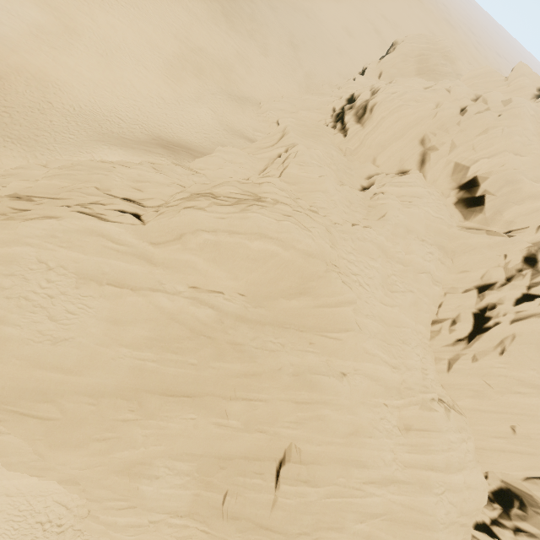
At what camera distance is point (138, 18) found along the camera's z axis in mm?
29984

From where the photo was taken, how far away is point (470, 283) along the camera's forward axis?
19.6 m

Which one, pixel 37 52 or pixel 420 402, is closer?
pixel 420 402

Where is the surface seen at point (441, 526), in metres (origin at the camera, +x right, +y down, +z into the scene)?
(8.15, 12.16, 12.82)

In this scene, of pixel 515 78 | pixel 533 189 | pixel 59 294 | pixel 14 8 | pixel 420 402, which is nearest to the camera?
pixel 59 294

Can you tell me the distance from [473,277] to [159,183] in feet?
75.7

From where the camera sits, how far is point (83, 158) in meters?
22.5

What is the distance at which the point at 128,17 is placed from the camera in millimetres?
29312

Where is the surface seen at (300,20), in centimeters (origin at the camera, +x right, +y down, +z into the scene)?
(709, -5740, 6216)

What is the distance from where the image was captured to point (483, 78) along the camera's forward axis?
1141 inches

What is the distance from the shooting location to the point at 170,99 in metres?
30.5

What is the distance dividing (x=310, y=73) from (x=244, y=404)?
58.5 m

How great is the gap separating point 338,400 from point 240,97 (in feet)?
126

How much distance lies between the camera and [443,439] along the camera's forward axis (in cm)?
1430

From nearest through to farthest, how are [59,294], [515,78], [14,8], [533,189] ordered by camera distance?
[59,294] < [533,189] < [14,8] < [515,78]

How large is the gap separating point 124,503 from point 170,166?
2112 centimetres

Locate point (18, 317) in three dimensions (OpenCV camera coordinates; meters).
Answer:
(-9.76, 1.85, 10.46)

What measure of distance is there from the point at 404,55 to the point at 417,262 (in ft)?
136

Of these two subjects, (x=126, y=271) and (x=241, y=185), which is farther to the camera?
(x=241, y=185)

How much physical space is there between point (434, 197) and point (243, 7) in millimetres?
48287

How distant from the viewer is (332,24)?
73375mm

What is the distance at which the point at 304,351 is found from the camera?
1353 cm

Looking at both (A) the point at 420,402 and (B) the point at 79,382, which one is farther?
(A) the point at 420,402
